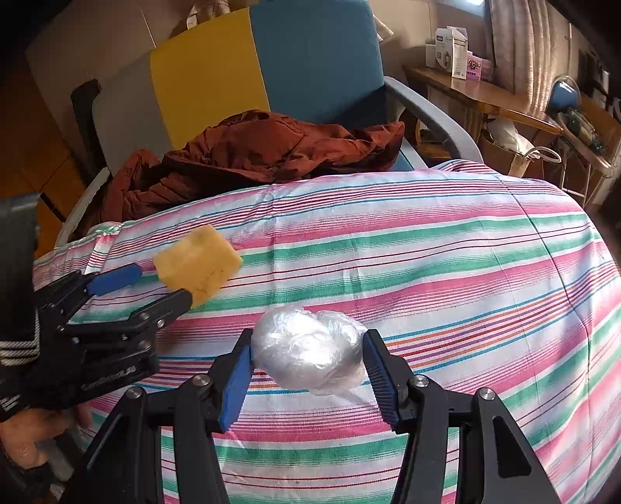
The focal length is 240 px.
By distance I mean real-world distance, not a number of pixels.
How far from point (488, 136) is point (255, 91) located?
78.9cm

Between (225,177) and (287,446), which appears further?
(225,177)

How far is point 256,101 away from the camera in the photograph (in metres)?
0.60

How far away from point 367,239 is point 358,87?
650 mm

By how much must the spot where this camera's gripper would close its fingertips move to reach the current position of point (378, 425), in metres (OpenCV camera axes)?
(0.049, 0.075, 0.012)

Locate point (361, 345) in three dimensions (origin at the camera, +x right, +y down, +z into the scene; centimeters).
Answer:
(2.7, 3.7, 11.6)

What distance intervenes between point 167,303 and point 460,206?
0.31 metres

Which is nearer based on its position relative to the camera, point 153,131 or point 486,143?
point 486,143

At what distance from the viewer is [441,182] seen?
0.849 feet

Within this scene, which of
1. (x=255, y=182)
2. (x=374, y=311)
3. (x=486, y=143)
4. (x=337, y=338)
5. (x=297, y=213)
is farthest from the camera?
(x=486, y=143)

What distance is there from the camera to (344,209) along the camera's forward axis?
248 millimetres

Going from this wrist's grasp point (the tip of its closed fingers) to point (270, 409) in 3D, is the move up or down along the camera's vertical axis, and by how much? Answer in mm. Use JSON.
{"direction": "down", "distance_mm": 68}

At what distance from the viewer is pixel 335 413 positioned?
0.15 m

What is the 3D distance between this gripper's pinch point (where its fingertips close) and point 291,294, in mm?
83

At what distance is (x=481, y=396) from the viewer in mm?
61

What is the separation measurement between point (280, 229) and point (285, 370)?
0.17 meters

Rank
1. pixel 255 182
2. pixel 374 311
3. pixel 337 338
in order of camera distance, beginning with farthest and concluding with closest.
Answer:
pixel 255 182, pixel 374 311, pixel 337 338

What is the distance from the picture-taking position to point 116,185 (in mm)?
399

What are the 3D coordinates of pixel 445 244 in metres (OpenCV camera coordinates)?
(0.136, -0.027, 0.210)

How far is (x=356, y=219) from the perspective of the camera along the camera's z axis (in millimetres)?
243

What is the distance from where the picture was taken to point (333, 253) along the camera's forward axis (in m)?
0.23

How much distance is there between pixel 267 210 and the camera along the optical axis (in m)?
0.27

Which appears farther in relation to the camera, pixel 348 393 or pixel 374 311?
pixel 374 311

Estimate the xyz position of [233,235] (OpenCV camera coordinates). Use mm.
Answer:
(-85, -41, 257)

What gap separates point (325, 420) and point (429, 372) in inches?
3.39

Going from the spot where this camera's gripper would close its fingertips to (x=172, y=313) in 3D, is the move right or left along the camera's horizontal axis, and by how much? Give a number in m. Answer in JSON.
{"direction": "left", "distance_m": 0.092}
